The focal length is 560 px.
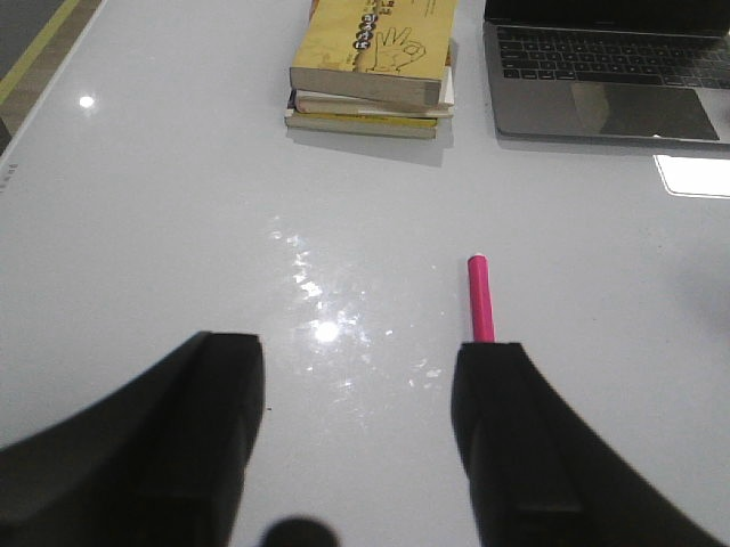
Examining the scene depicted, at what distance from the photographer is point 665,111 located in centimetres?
59.0

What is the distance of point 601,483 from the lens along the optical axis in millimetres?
77

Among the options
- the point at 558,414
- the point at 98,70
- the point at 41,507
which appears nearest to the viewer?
the point at 41,507

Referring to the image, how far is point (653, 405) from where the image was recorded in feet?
1.306

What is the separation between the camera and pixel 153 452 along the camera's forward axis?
0.084 meters

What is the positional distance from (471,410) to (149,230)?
1.434 feet

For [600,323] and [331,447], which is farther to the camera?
[600,323]

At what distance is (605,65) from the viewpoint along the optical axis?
2.096ft

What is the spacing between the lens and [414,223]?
496 millimetres

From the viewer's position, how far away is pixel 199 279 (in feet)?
1.484

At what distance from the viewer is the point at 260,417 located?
0.372ft

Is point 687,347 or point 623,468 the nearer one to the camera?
point 623,468

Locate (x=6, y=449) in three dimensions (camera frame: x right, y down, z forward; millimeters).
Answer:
(-47, 26, 73)

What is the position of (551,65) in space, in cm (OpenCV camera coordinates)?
(20.9, -20.6, 63.6)

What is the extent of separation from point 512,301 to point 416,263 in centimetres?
8.3

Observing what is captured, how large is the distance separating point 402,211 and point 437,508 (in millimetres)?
250

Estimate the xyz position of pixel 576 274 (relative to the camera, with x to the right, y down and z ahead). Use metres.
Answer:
(0.175, 0.022, 0.467)

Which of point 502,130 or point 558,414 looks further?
point 502,130

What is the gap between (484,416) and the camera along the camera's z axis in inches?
3.61

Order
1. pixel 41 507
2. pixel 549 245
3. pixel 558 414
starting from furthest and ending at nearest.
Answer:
pixel 549 245, pixel 558 414, pixel 41 507

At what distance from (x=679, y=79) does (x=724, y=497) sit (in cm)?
45.3

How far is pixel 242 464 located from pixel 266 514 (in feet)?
0.929
